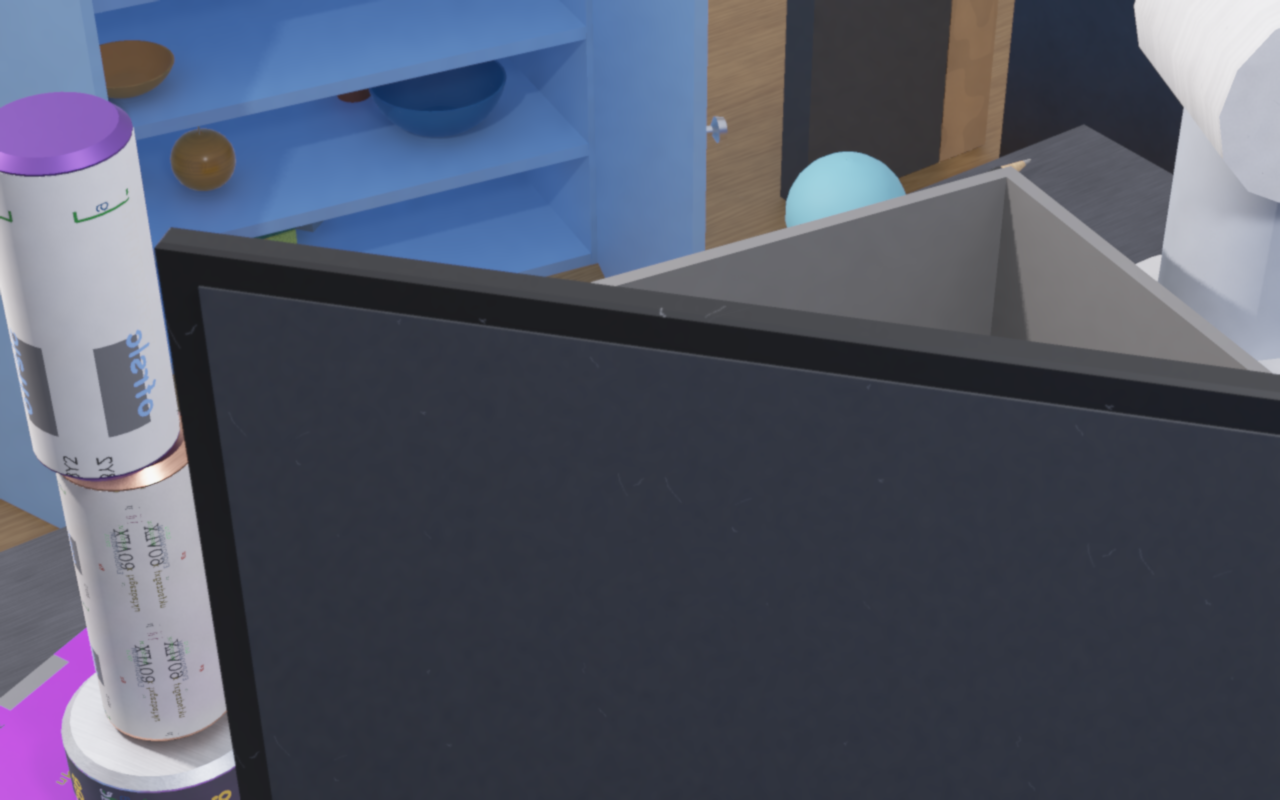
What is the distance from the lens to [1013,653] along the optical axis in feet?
1.550

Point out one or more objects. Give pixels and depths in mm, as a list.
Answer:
- can (83, 288): 767 mm

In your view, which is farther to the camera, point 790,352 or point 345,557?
point 345,557

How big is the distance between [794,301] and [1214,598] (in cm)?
67.3

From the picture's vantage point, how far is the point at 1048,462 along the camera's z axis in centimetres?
44.2

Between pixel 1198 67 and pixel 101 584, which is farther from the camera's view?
pixel 1198 67

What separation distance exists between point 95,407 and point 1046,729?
1.388 ft

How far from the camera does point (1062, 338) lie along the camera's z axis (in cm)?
113.3

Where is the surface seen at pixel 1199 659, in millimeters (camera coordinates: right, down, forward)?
(114, 53, 461)

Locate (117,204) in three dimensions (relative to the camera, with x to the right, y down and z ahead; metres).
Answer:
(-0.175, -0.065, 0.759)

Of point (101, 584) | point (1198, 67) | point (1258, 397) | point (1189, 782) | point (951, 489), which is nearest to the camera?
point (1258, 397)

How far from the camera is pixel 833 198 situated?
1.242 metres

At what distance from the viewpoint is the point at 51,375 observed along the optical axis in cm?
78.7

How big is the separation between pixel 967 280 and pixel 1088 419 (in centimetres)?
73.9

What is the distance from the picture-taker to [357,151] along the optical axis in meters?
2.812

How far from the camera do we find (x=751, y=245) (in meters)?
1.088

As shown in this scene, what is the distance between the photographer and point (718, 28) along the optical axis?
11.370 feet

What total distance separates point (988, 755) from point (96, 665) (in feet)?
1.616
